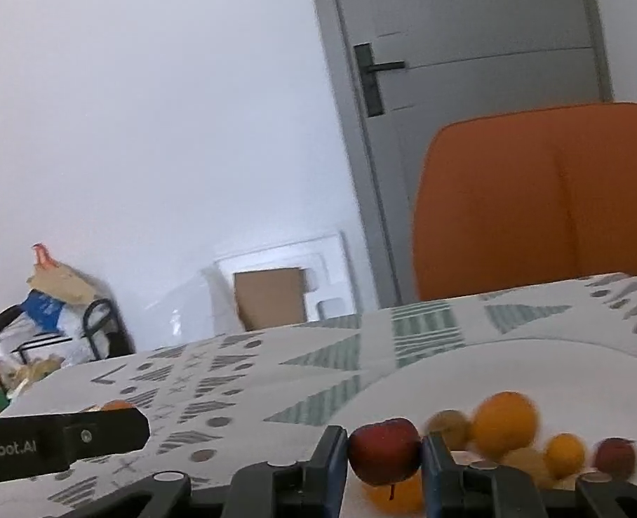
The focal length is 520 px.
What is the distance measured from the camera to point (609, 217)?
2.213 feet

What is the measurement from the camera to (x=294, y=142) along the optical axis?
1687 mm

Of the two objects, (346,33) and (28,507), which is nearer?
(28,507)

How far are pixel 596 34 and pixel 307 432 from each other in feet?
5.351

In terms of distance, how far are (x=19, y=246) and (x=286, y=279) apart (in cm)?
119.3

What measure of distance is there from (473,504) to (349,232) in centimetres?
166.2

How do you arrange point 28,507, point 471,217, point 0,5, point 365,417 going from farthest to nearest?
1. point 0,5
2. point 471,217
3. point 28,507
4. point 365,417

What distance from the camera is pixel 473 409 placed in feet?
0.965

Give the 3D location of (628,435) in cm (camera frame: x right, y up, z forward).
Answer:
(16.0, -9.0, 22.7)

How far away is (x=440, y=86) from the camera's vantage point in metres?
1.554

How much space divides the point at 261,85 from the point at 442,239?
1.172 meters

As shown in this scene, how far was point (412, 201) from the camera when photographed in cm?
166.7

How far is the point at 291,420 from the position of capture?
36.0 cm

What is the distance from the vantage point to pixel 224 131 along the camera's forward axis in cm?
171.3

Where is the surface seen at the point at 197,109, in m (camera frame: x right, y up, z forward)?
(-0.417, 0.508, 1.705)

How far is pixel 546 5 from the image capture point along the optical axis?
1420 mm

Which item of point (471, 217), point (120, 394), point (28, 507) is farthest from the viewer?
point (471, 217)

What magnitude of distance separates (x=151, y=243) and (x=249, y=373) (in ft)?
5.000

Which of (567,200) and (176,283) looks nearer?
(567,200)

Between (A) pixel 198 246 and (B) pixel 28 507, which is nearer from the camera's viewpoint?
(B) pixel 28 507

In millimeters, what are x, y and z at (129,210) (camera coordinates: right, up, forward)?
(-699, 187, 1847)

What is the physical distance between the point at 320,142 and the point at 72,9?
1.112 metres

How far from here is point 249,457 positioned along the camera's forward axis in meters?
0.329
